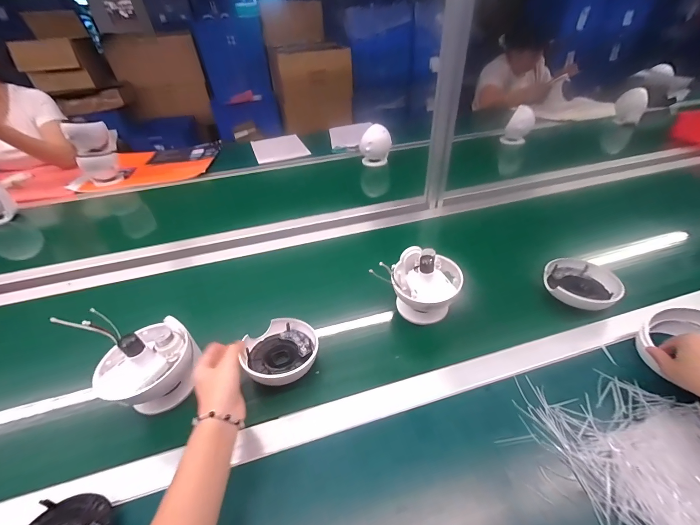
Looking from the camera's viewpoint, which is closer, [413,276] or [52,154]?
[413,276]

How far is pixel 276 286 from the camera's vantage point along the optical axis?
3.972ft

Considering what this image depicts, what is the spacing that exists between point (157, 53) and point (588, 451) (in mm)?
3030

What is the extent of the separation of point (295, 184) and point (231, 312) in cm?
54.7

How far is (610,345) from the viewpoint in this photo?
475 millimetres

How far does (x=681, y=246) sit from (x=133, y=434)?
1071 millimetres

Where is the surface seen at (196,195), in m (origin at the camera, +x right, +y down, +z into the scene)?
(-0.597, -0.261, 1.164)

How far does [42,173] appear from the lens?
45.67 inches

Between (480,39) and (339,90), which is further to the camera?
(339,90)

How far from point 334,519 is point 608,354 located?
45.9cm

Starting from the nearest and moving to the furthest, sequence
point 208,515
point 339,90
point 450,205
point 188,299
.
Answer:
point 208,515, point 188,299, point 450,205, point 339,90

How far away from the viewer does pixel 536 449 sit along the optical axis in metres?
0.370

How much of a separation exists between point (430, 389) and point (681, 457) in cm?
32.4

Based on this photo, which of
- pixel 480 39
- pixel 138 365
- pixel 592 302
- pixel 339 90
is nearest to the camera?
pixel 138 365

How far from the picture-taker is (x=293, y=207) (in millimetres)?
1205

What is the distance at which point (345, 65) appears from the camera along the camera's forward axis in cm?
214.4

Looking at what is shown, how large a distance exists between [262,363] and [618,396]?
0.511m

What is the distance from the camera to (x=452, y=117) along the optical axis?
2.274ft

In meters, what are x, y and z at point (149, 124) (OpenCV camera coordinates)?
(-1.490, -1.026, 2.218)

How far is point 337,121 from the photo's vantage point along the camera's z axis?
2361mm

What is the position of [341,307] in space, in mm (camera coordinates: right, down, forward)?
(-36, 192, 1278)

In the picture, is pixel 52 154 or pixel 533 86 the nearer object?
pixel 52 154

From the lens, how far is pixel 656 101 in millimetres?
1547
